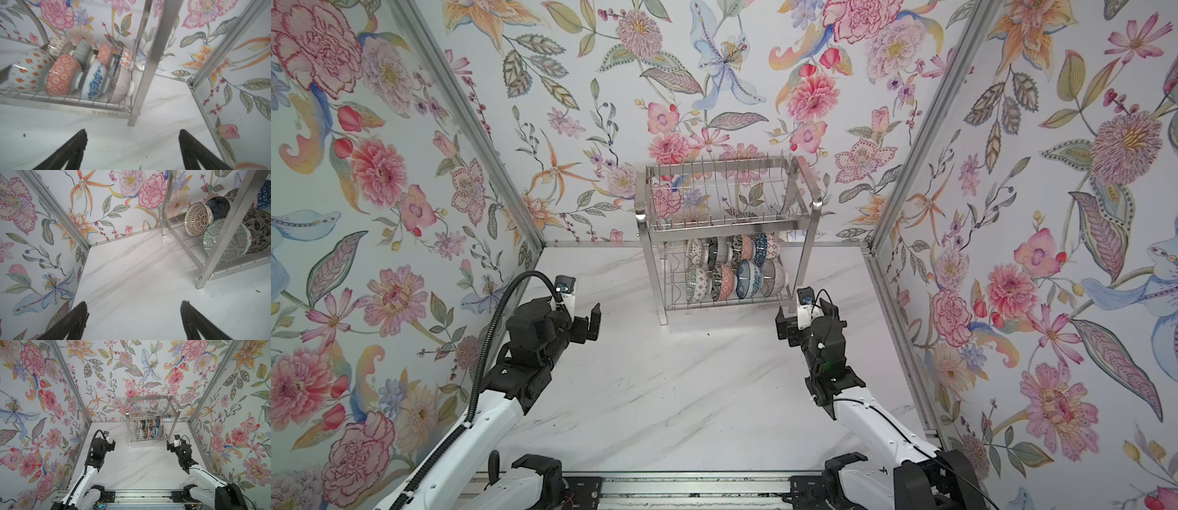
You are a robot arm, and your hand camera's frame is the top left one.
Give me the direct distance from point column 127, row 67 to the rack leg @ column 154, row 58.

19.6 centimetres

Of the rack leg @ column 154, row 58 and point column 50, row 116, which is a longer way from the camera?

point column 50, row 116

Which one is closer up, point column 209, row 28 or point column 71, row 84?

point column 71, row 84

